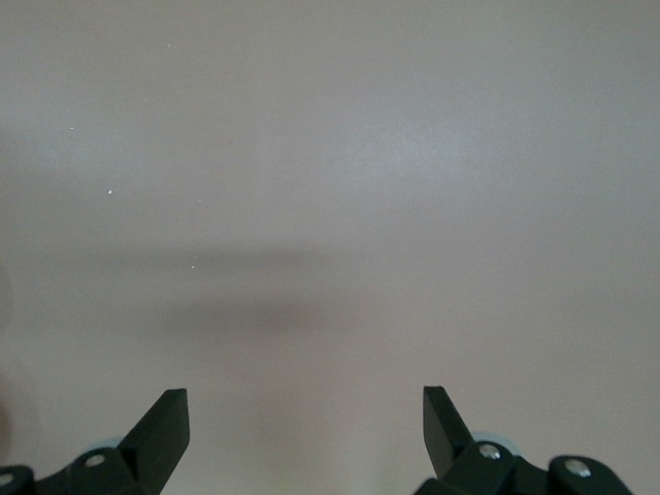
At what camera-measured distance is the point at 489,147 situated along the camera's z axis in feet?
1.808

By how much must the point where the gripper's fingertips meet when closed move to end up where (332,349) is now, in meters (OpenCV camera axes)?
(0.011, 0.090, 0.434)

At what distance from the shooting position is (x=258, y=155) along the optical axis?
0.562 meters

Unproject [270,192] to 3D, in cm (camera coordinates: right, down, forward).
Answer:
(-8.8, -8.1, 56.8)

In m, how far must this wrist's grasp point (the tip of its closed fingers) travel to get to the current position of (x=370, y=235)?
0.422

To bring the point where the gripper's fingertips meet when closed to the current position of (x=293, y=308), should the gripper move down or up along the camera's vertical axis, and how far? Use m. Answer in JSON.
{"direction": "down", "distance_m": 0.029}

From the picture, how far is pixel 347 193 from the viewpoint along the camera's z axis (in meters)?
0.565

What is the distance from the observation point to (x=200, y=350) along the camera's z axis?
604 mm

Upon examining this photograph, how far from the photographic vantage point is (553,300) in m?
0.578

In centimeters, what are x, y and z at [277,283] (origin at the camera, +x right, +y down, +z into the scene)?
(-8.0, 5.0, 58.7)

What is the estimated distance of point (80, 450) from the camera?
24.94 inches

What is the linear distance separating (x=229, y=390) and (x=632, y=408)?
0.612 meters

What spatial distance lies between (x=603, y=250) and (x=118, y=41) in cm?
74.3

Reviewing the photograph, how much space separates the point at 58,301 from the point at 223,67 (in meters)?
0.427

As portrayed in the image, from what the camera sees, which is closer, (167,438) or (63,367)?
(167,438)

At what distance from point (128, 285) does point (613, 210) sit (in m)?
0.710

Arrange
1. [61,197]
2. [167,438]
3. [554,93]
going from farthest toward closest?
[61,197]
[554,93]
[167,438]

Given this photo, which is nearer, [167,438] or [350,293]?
[167,438]

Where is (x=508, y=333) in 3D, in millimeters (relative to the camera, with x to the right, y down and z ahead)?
(260, 125, 587)

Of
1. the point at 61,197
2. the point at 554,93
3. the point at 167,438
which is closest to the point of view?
the point at 167,438

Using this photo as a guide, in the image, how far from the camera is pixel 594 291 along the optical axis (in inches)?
22.60

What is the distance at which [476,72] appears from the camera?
53.8 cm

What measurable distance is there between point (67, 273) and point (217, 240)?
23.5cm

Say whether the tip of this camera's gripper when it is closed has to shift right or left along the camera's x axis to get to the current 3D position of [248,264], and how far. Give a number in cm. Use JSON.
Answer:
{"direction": "left", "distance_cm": 11.3}

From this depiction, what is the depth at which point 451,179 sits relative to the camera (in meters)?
0.559

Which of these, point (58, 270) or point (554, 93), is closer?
point (554, 93)

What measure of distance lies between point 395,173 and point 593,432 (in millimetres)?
498
